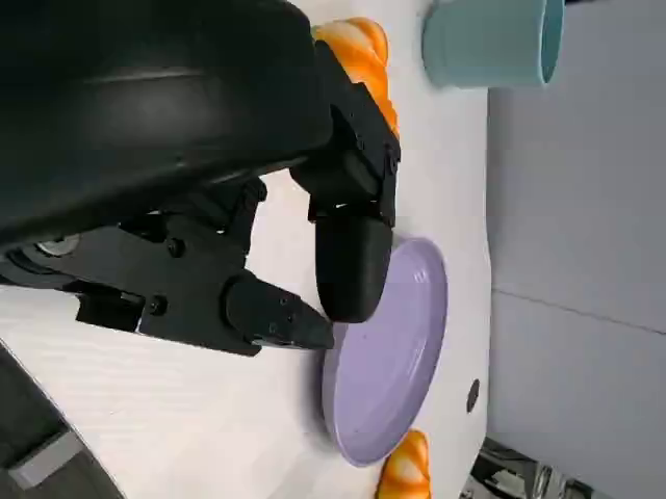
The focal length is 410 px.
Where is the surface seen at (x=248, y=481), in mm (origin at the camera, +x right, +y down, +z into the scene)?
(-57, 146, 255)

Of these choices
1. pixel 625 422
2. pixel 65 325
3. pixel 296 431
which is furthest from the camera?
pixel 625 422

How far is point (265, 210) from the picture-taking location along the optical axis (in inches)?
8.89

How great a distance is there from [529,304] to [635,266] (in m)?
0.141

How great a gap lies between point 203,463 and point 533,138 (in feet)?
1.473

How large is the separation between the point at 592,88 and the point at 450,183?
169 millimetres

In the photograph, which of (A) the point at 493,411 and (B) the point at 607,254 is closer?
(B) the point at 607,254

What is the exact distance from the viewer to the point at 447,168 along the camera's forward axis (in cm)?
40.5

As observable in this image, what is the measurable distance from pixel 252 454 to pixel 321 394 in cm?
6.6

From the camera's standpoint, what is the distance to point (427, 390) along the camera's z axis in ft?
1.296

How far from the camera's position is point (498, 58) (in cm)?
28.5

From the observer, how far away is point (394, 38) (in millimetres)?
292

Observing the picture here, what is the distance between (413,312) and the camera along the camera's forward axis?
1.283ft

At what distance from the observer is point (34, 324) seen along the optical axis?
14.9 centimetres

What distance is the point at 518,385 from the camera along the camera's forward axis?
64.8cm

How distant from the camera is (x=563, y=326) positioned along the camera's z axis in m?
0.552

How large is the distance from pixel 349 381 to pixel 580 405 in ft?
1.496

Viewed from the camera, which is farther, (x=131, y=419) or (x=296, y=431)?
(x=296, y=431)

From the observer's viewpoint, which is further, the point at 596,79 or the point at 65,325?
the point at 596,79

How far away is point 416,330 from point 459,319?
0.433 feet

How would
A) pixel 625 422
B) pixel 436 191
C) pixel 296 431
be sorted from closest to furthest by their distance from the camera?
1. pixel 296 431
2. pixel 436 191
3. pixel 625 422

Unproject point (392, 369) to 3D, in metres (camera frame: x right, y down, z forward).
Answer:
(0.051, 0.112, 0.386)

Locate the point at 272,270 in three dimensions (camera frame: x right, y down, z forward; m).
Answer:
(-0.038, 0.011, 0.238)
